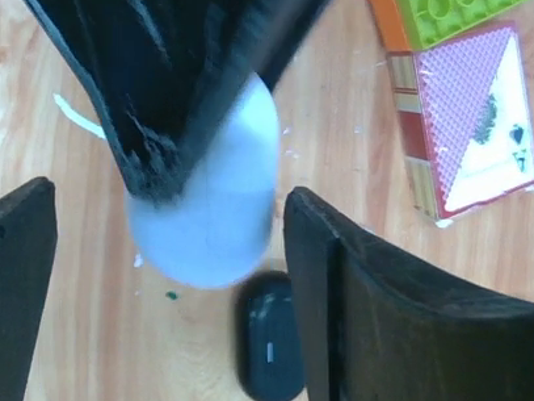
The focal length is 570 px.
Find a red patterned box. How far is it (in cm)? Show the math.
Pixel: (457, 80)
Opposite edges: (452, 41), (481, 205)
Span in pixels = sqrt((481 - 452)^2 + (205 - 41)^2) = 167 px
Physical span ≈ 8.7 cm
Distance = focal length * physical span / span in pixels = 570 * 8.7 / 167 = 29.7 cm
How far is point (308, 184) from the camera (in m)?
0.288
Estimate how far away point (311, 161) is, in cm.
28.6
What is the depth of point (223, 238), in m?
0.135
